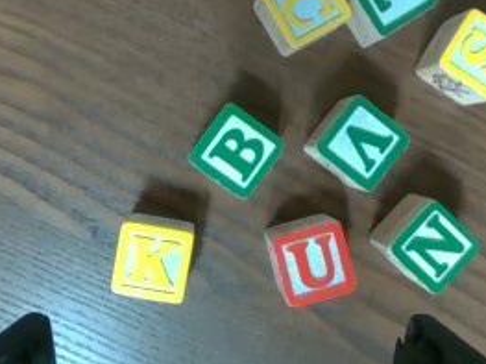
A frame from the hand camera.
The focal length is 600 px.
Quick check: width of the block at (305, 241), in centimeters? 3.1 cm or so.
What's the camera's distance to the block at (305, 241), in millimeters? Approximately 249 mm.
